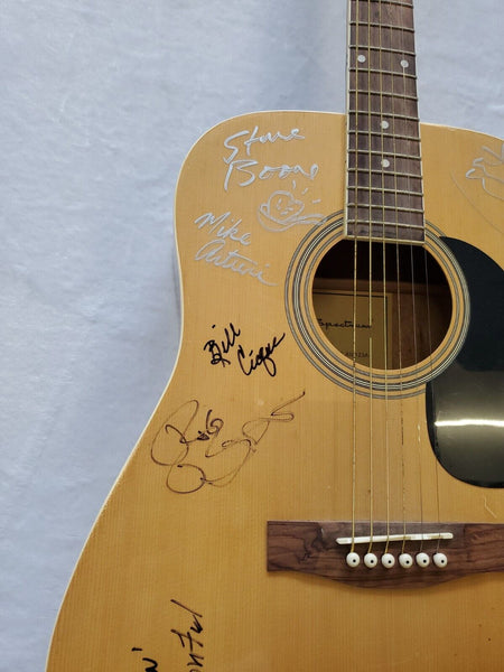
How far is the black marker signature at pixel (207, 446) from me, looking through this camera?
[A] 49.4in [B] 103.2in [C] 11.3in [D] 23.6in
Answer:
D
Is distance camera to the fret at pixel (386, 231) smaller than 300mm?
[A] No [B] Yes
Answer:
A
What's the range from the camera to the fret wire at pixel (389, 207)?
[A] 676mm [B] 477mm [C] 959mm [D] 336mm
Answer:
A
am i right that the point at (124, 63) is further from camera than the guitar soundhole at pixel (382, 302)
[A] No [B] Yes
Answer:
B
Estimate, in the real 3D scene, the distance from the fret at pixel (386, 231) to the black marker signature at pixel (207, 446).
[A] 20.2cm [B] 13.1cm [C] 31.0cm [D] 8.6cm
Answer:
A
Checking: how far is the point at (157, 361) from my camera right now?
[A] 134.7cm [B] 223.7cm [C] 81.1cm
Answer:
C
